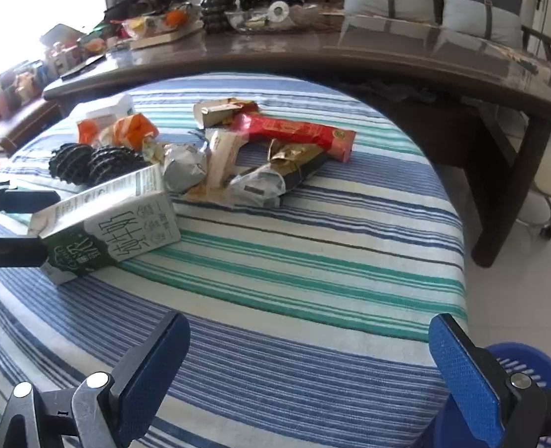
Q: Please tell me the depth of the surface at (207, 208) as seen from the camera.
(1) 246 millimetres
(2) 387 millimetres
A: (1)
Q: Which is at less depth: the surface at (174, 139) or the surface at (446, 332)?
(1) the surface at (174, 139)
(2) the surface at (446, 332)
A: (2)
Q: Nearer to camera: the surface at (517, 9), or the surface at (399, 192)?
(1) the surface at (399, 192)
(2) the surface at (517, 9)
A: (1)
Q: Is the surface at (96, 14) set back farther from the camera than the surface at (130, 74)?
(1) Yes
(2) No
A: (1)
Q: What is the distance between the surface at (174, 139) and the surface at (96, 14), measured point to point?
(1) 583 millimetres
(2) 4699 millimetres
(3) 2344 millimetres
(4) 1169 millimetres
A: (3)
